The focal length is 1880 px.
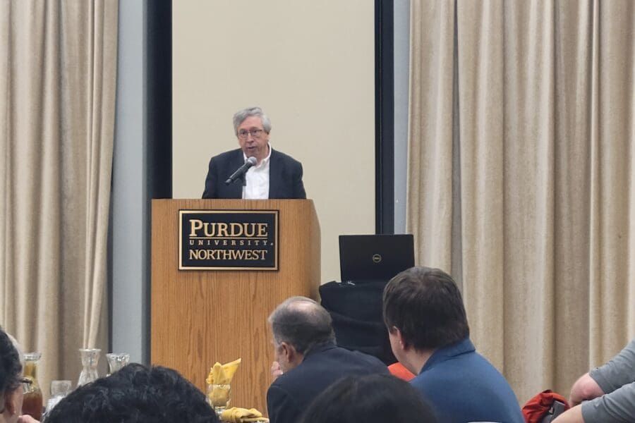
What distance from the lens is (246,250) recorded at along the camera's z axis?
24.1 feet

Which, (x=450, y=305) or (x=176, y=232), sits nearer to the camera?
(x=450, y=305)

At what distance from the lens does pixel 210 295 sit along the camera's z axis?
7332 millimetres

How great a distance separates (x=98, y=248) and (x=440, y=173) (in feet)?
6.57

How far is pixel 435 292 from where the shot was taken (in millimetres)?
5161

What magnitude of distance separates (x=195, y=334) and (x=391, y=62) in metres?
4.06

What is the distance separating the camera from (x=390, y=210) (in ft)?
36.0

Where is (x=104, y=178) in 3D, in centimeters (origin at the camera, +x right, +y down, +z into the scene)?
(-122, -19, 1080)

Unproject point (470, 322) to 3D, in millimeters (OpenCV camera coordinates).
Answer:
(832, 602, 10206)

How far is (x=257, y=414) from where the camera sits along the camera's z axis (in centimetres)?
617

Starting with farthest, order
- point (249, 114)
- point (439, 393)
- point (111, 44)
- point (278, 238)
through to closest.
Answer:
point (111, 44), point (249, 114), point (278, 238), point (439, 393)

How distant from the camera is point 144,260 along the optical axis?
10985 millimetres

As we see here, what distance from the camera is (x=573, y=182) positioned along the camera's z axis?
10.2m

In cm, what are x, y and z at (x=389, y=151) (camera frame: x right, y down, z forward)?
(42, -35, 1099)

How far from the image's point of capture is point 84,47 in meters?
10.9

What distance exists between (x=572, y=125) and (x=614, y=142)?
32 centimetres

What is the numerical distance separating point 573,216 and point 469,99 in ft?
2.81

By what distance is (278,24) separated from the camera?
11186 millimetres

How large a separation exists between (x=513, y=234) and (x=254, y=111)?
1823 millimetres

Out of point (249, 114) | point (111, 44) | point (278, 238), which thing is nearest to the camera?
point (278, 238)

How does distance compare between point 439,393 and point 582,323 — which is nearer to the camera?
point 439,393

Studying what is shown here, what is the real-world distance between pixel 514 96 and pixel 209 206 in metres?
3.32

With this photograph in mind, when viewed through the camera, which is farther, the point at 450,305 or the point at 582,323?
the point at 582,323
